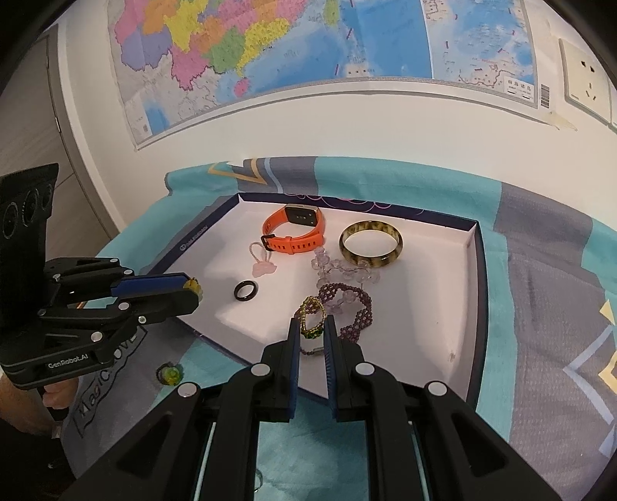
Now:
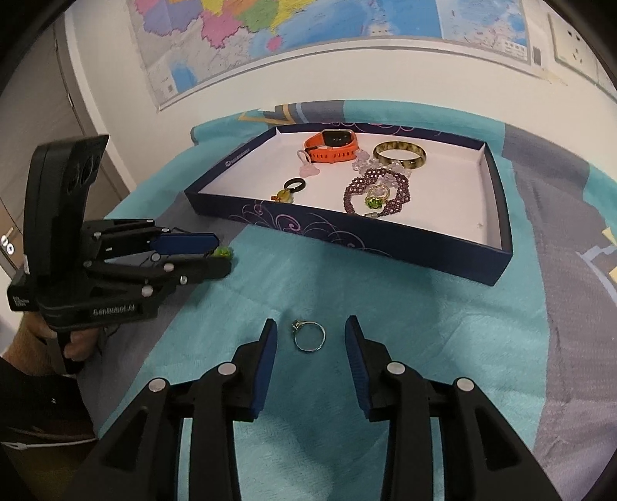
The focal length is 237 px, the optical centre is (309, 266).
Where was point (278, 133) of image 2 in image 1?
[241, 201]
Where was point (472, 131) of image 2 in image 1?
[464, 197]
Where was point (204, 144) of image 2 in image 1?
[177, 196]
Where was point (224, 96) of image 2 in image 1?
[195, 143]
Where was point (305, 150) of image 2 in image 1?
[261, 240]
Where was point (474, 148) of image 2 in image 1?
[463, 229]
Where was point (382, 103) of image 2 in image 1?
[359, 162]
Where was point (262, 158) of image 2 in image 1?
[222, 236]
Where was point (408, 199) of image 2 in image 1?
[369, 323]
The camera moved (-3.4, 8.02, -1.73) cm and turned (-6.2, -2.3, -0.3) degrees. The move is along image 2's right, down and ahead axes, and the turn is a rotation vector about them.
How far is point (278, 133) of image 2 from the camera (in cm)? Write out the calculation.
Match in image 1: (241, 201)
Lens distortion: too large to triangulate
Depth ≈ 32.1 cm
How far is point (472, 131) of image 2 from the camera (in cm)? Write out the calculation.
Match in image 1: (464, 197)
Lens distortion: too large to triangulate
Depth ≈ 23.1 cm
